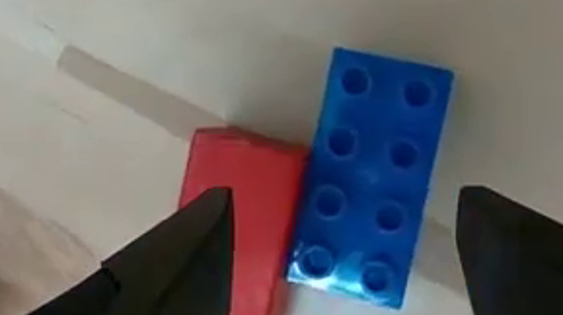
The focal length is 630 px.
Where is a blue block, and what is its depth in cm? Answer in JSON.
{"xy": [386, 94], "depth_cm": 16.6}
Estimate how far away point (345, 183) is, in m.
0.165
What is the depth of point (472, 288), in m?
0.099
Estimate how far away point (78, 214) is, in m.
0.202
